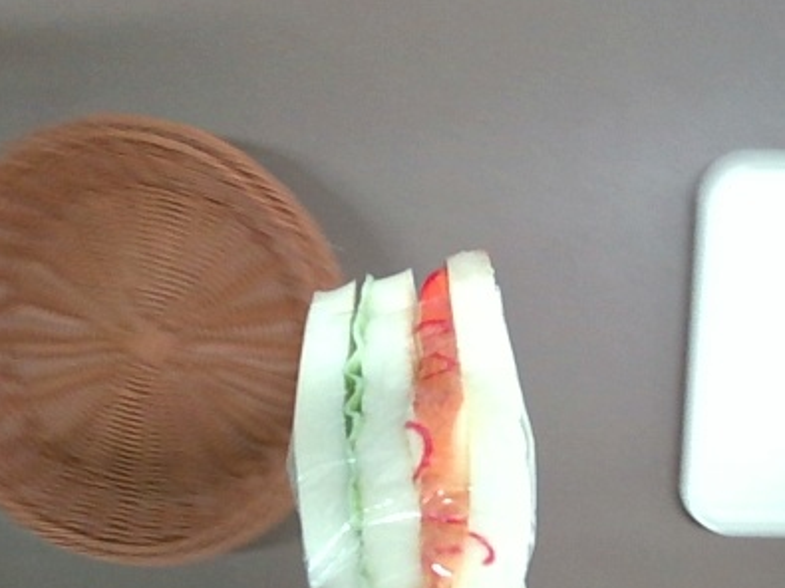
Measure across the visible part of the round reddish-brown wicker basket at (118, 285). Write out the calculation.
Real span: about 28.9 cm
Edges: (71, 549), (162, 121)
Span in pixels = sqrt((162 - 71)^2 + (549 - 121)^2) = 438 px
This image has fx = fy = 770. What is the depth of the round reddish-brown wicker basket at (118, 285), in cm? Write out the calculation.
Distance = focal length * real span / span in pixels = 770 * 28.9 / 438 = 50.8 cm
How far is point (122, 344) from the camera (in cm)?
54.1
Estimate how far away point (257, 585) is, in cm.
58.4
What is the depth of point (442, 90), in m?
0.52
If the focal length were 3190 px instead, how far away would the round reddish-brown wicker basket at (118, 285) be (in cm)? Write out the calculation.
Distance = focal length * real span / span in pixels = 3190 * 28.9 / 438 = 210.5 cm
